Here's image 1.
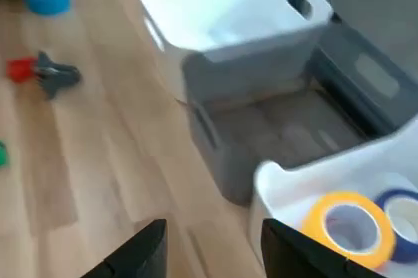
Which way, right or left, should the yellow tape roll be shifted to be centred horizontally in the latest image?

left

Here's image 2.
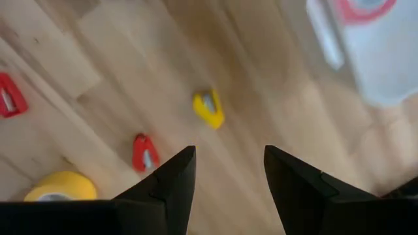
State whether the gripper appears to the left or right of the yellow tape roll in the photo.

right

